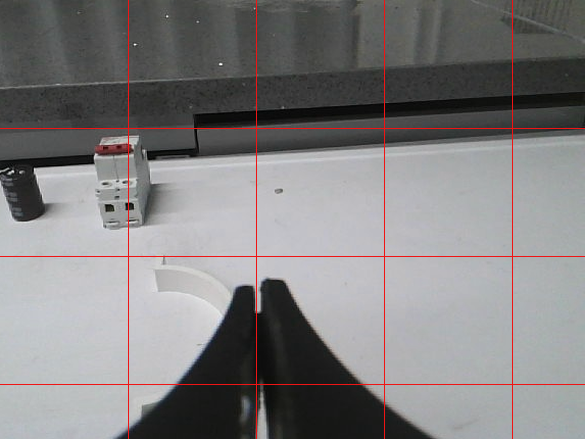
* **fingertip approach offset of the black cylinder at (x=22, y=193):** 33.5 centimetres
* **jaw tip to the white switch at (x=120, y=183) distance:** 35.3 centimetres
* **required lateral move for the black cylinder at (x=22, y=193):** left
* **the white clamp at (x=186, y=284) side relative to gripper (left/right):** left
